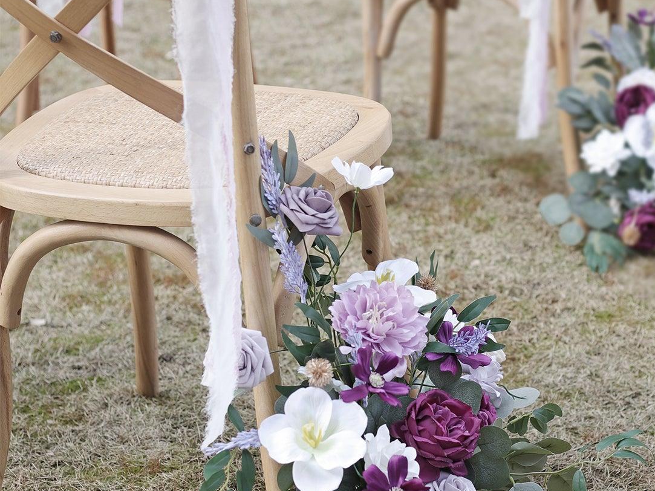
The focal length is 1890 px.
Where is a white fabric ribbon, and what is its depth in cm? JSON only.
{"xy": [210, 136], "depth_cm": 222.1}
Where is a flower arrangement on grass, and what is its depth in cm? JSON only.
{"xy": [378, 444], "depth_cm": 234.8}
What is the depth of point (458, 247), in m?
3.427
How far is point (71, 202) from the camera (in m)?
2.341
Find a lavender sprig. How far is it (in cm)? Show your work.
Position in the image: (290, 261)
Edges: (277, 217), (303, 302)
Apparent size = √((303 - 277)² + (302 - 217)²) = 89 px
Physical size ≈ 10.9 cm
Depth = focal length × physical size / apparent size = 1890 × 10.9 / 89 = 231.5 cm
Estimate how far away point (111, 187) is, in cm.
237.8
